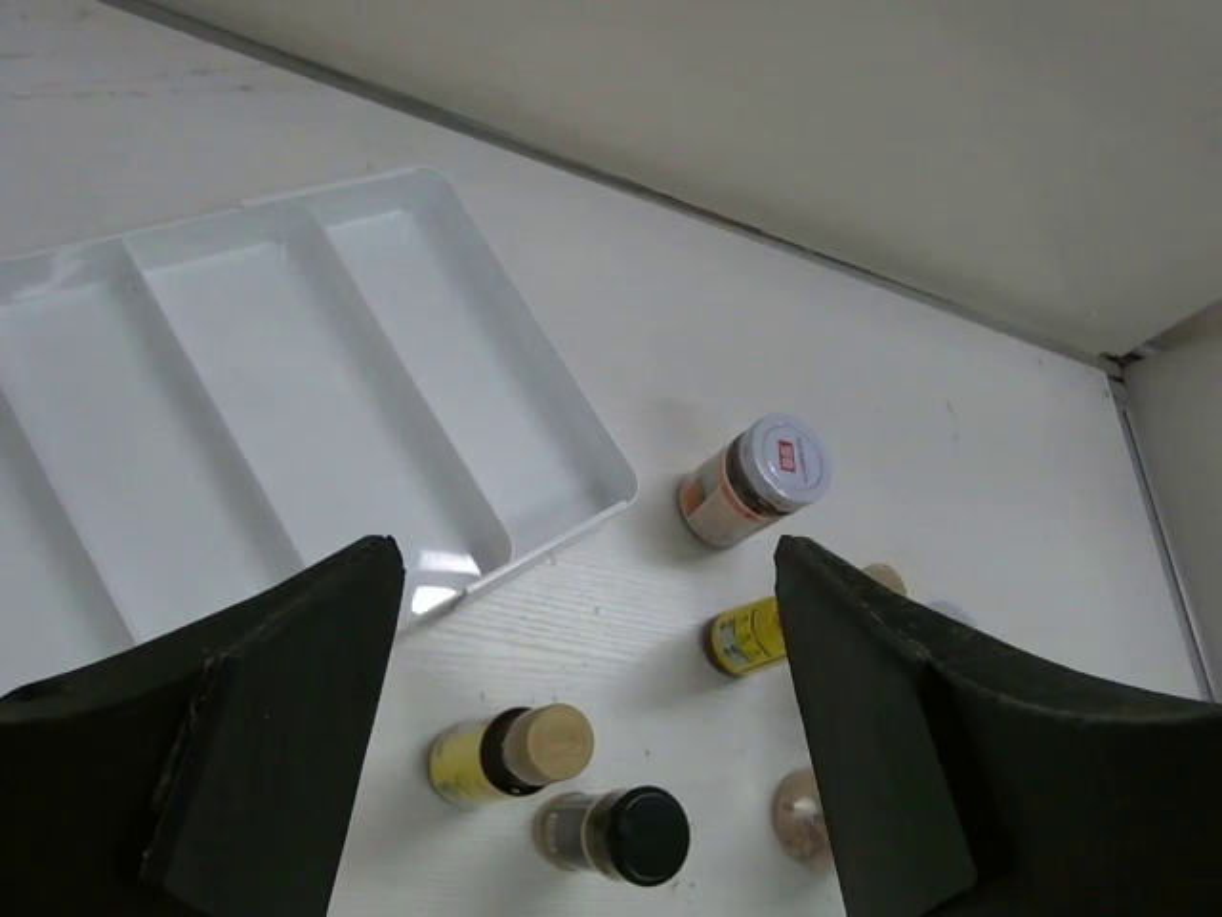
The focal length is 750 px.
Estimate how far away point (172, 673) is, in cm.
8.0
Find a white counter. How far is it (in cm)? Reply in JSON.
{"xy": [860, 430], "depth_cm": 63.3}
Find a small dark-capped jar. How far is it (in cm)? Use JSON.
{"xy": [617, 835], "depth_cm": 32.2}
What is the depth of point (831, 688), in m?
0.111
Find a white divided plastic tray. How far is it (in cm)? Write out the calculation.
Location: (230, 421)
Edges: (37, 482), (561, 359)
Span in pixels = √((561 − 37)² + (482 − 359)²) = 538 px
Physical span ≈ 29.6 cm
Depth = focal length × physical span ÷ span in pixels = 750 × 29.6 ÷ 538 = 41.3 cm
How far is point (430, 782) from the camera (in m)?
0.394
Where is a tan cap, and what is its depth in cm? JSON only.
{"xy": [554, 742], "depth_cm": 28.1}
